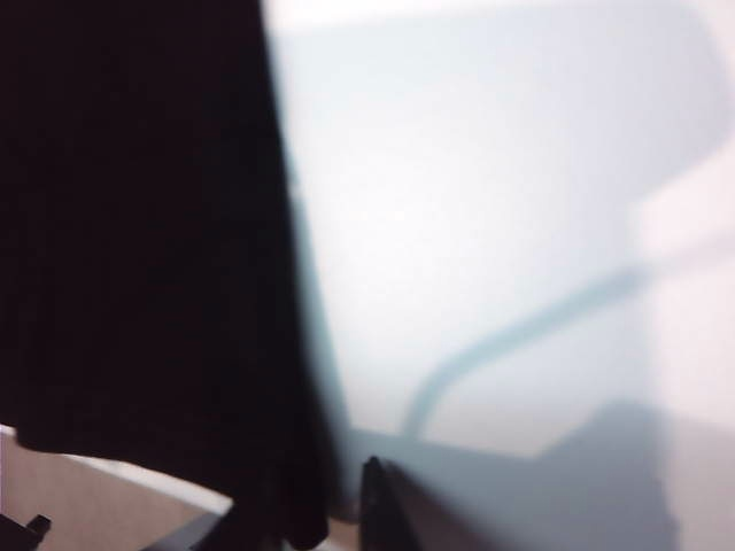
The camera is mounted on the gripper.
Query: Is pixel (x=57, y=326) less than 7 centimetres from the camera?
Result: no
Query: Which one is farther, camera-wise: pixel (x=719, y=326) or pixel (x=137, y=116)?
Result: Pixel (x=137, y=116), I'd say.
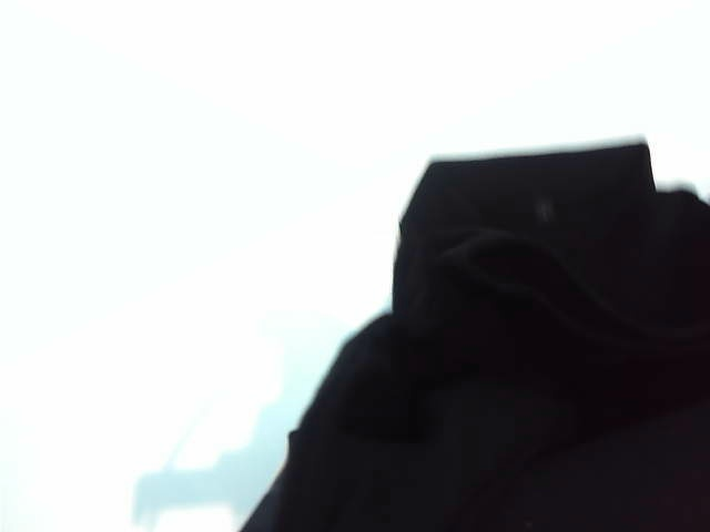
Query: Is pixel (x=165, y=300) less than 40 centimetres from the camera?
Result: yes
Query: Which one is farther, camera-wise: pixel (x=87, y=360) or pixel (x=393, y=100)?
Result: Pixel (x=393, y=100), I'd say.
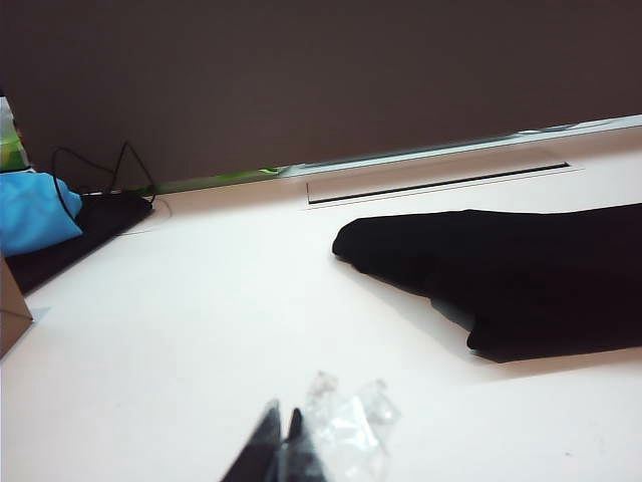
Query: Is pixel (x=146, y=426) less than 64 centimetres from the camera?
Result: yes
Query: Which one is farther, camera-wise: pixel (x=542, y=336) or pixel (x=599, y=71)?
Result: Pixel (x=599, y=71), I'd say.
